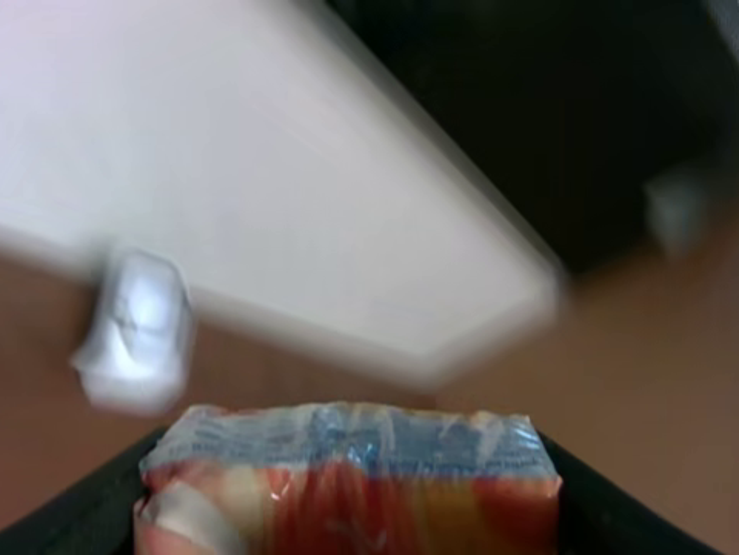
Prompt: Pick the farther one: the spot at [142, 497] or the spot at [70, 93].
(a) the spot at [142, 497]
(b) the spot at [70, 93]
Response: b

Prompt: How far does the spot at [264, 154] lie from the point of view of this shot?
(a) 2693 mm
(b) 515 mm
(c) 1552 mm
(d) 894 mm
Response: b

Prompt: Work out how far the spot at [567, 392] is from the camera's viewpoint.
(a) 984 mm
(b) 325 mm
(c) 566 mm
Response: a

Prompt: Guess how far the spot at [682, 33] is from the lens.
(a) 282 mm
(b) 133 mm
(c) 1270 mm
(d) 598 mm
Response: d

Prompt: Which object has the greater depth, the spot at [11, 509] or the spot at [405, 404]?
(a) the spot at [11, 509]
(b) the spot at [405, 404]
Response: b

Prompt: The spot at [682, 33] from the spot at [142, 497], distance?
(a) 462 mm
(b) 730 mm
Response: b

